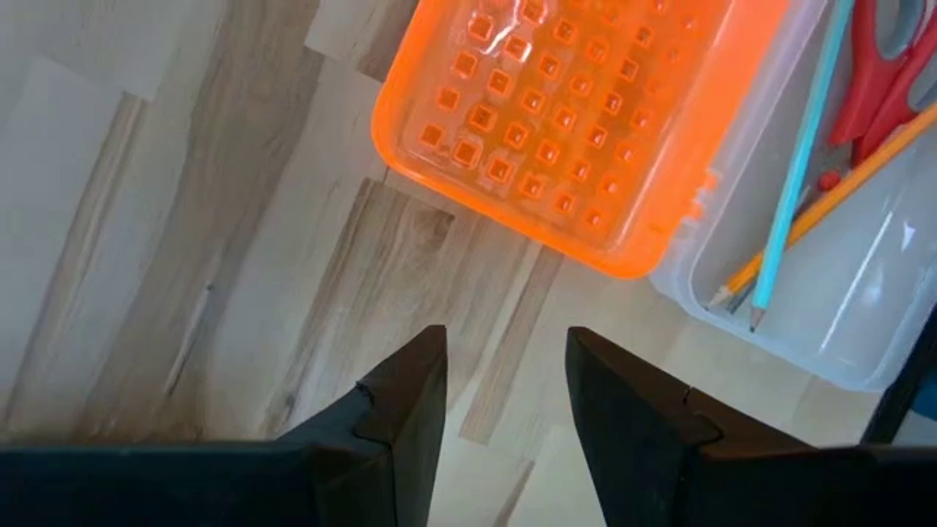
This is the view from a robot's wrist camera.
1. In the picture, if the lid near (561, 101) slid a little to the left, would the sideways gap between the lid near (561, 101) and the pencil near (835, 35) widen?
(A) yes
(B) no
(A)
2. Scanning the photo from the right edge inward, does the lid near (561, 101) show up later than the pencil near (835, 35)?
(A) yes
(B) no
(A)
